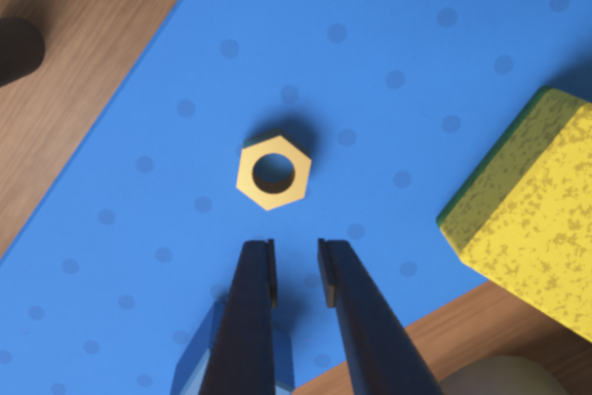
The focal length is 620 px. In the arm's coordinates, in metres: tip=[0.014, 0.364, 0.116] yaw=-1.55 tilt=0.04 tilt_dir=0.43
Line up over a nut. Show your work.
Nut: at (278, 189)
Spot straight below the gripper: (283, 148)
Offset right in the picture ≈ -0.001 m
Offset up in the picture ≈ -0.018 m
Picture right, in the arm's axes = (cos(yaw), sin(yaw)) = (cos(-1.55), sin(-1.55)) = (0.021, -1.000)
Picture up, in the arm's axes = (-sin(yaw), cos(yaw)) = (1.000, 0.021)
Move = offset right * picture right + offset up * picture up = -0.001 * (0.021, -1.000) + (-0.018) * (1.000, 0.021) = (-0.018, 0.001) m
Goal = tip + move = (0.014, 0.364) + (-0.018, 0.001) = (-0.004, 0.365) m
Distance to move = sqrt((-0.018)^2 + 0.001^2) = 0.018 m
Lined up before the move (within 0.02 m)? 0.018 < 0.02, so yes
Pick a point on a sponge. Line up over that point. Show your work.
Sponge: at (548, 213)
Spot straight below the gripper: (283, 148)
Offset right in the picture ≈ 0.090 m
Offset up in the picture ≈ -0.017 m
Picture right, in the arm's axes = (cos(yaw), sin(yaw)) = (cos(-1.55), sin(-1.55)) = (0.021, -1.000)
Picture up, in the arm's axes = (-sin(yaw), cos(yaw)) = (1.000, 0.021)
Move = offset right * picture right + offset up * picture up = 0.090 * (0.021, -1.000) + (-0.017) * (1.000, 0.021) = (-0.015, -0.090) m
Goal = tip + move = (0.014, 0.364) + (-0.015, -0.090) = (-0.001, 0.274) m
Distance to move = sqrt((-0.015)^2 + (-0.090)^2) = 0.091 m
Lined up before the move (within 0.02 m)? 0.091 >= 0.02, so no
